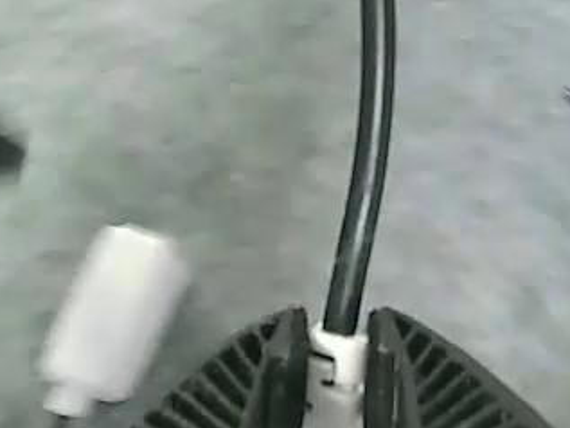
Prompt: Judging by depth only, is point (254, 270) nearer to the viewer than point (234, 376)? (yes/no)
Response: no

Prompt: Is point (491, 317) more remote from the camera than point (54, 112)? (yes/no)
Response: no

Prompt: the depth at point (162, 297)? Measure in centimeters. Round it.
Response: 27cm

